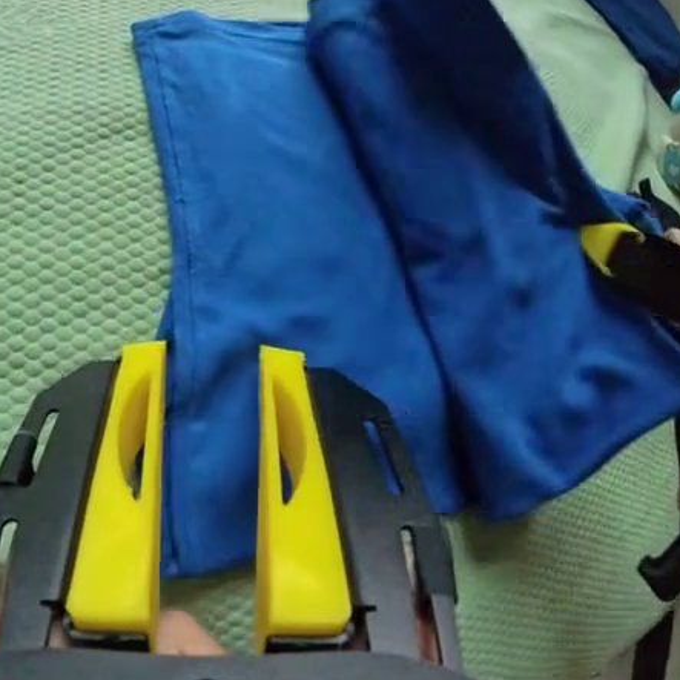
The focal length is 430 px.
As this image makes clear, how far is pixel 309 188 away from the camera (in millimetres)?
235

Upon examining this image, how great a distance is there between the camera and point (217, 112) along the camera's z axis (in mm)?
222

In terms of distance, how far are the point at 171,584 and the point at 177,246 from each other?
0.509ft

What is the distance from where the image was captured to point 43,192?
0.169m

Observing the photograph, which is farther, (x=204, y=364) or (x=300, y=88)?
(x=300, y=88)

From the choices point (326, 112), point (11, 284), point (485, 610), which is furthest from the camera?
point (326, 112)

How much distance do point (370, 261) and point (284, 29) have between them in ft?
0.643

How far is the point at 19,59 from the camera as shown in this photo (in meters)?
0.181

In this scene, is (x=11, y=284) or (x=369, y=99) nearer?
(x=11, y=284)

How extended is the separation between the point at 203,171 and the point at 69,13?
17.3cm

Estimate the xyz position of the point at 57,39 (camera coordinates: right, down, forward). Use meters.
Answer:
(-0.162, -0.200, 0.196)

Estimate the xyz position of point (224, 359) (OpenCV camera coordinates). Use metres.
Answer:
(-0.051, 0.009, 0.187)

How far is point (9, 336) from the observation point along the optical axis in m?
0.147

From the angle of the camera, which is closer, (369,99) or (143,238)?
(143,238)

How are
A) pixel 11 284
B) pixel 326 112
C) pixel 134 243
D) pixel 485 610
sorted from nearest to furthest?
pixel 11 284 < pixel 134 243 < pixel 485 610 < pixel 326 112

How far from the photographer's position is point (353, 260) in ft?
0.766

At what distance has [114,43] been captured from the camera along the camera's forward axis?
213 millimetres

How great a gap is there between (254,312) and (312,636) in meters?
0.157

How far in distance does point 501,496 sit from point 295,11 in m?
0.372

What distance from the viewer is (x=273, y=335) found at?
205 millimetres

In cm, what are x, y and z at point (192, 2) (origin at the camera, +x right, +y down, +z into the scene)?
(-9.0, -25.6, 25.5)

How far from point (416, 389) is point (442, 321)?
0.132 feet

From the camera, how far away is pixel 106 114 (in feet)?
0.639
